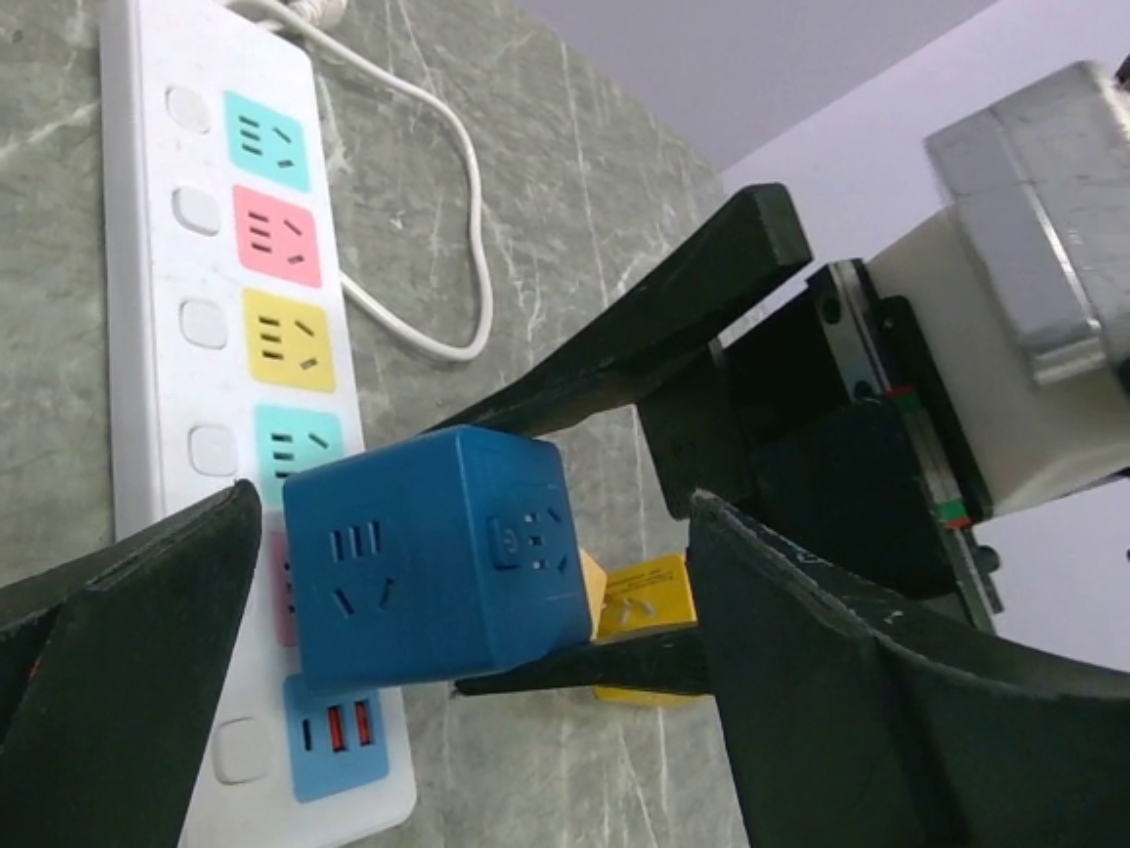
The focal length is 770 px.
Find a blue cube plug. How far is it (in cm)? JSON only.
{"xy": [433, 544], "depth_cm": 18.2}
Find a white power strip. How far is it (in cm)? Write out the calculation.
Position in the image: (233, 383)
Endpoints: (112, 434), (356, 399)
Span in the image = √((356 − 112)² + (434 − 399)²) = 246 px
Actual span ≈ 7.9 cm
Distance = focal length × actual span / span in the image = 770 × 7.9 / 246 = 24.7 cm
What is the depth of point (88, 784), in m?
0.090
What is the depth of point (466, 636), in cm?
17.4
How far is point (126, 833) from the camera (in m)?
0.099
